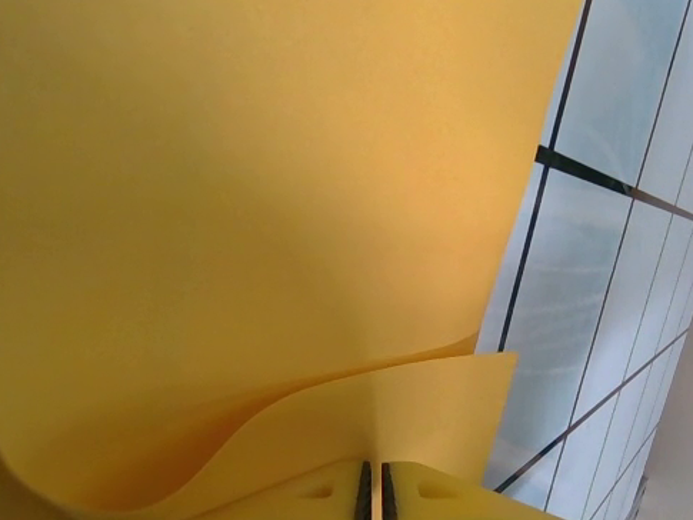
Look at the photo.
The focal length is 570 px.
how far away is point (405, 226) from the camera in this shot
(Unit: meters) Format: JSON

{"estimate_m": 0.092}

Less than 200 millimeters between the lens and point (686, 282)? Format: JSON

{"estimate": false}

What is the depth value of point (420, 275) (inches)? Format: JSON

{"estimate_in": 3.9}

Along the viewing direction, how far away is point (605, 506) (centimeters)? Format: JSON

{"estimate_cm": 39.3}

